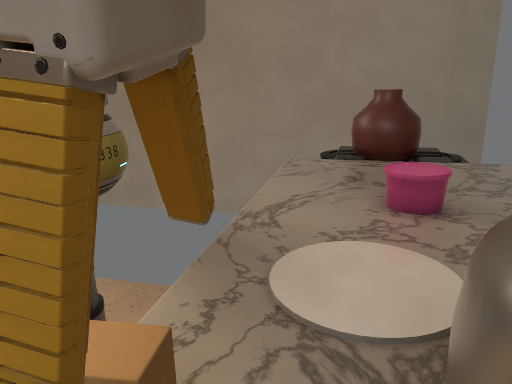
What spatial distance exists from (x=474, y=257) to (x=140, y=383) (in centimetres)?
20.6

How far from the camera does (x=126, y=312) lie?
6.869 feet

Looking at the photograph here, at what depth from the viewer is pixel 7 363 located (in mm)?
139

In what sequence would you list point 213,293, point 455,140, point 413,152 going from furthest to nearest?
1. point 455,140
2. point 413,152
3. point 213,293

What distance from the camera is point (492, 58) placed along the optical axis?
2777mm

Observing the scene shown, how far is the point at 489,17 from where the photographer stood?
2.716 meters

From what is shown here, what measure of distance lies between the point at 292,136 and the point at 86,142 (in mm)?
3213

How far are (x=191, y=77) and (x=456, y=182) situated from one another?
40.07 inches

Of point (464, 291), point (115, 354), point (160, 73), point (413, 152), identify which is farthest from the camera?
point (413, 152)

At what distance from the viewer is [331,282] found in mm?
520

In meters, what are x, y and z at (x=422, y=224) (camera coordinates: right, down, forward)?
(0.318, 0.062, 0.753)

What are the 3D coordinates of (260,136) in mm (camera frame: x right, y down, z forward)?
(38, -473, 3358)

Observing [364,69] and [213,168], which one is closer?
[364,69]

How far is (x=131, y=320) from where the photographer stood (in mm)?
2022

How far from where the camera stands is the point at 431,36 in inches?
111.63

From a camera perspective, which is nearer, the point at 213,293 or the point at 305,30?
the point at 213,293

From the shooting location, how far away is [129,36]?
0.400ft

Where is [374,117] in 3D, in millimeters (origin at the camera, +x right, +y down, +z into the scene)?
(412, -259, 1370)

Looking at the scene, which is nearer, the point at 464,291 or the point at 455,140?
the point at 464,291

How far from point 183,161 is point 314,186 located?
0.840m

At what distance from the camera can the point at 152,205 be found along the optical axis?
150.30 inches

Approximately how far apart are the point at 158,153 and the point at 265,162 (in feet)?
10.502

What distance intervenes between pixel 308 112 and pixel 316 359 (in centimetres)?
294.3
